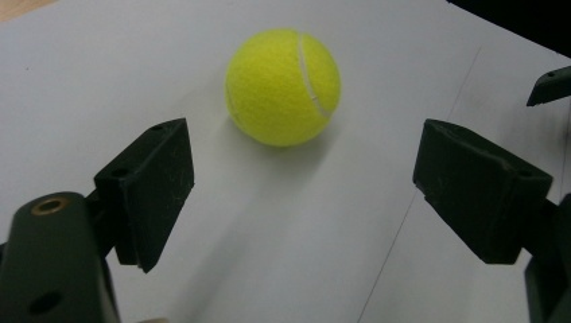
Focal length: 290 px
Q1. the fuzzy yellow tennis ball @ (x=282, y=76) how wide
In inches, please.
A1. about 2.4 inches

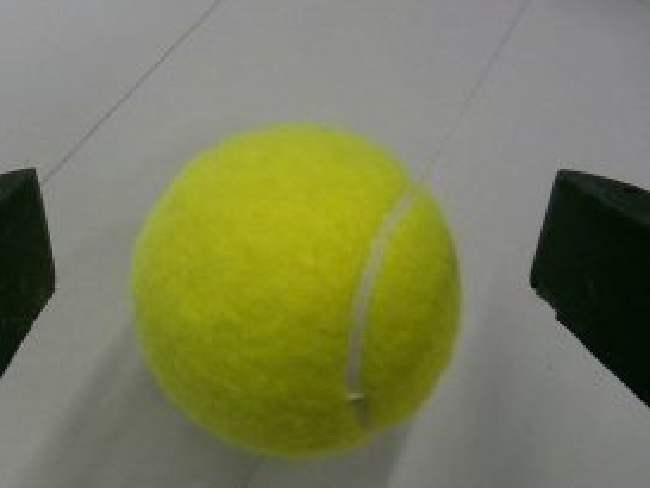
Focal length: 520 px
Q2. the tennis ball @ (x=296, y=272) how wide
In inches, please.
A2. about 2.3 inches

